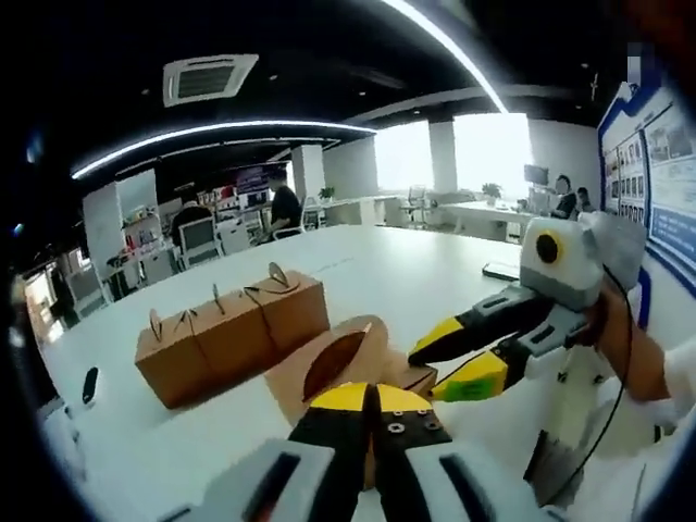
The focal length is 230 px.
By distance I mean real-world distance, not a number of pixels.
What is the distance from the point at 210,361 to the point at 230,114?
4.075m

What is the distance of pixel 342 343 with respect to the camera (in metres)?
0.153

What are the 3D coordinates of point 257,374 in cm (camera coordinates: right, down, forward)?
(-14.3, 12.5, 26.2)

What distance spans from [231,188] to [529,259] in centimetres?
639.8

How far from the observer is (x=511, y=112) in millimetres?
2646

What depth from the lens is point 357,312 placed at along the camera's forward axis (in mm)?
401

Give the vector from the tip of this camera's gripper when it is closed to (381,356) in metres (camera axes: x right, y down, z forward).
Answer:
(0.013, 0.000, 0.023)

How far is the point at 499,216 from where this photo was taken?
71.83 inches

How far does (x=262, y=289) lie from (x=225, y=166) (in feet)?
20.919

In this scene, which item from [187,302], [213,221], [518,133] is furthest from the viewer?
[518,133]

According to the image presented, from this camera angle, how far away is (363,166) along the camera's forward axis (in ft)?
16.733

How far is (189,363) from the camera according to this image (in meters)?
0.206

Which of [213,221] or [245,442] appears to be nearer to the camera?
[245,442]

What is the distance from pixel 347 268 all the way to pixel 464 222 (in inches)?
87.05

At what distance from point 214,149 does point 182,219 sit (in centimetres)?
317.9

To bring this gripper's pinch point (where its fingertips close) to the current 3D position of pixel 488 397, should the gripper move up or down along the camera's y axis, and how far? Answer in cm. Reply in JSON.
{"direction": "down", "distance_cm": 2.5}

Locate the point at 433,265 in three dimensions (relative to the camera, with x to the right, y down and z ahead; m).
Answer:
(0.178, -0.038, 0.583)

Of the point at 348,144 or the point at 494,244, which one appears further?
the point at 348,144

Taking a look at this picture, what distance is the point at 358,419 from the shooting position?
0.075 metres

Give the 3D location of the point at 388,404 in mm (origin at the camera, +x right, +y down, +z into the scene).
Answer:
(10, 51, 86)

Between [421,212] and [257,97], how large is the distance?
3698mm

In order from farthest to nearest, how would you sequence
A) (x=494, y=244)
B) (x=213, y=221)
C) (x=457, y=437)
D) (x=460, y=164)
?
(x=460, y=164) → (x=213, y=221) → (x=494, y=244) → (x=457, y=437)

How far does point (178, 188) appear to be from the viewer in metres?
3.910

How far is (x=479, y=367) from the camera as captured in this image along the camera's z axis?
0.124 meters

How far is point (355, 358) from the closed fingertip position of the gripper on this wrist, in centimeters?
1.9

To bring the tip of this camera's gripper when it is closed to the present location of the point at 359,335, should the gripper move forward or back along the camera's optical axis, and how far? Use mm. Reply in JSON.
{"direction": "forward", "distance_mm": 34}

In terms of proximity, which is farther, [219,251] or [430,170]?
[430,170]
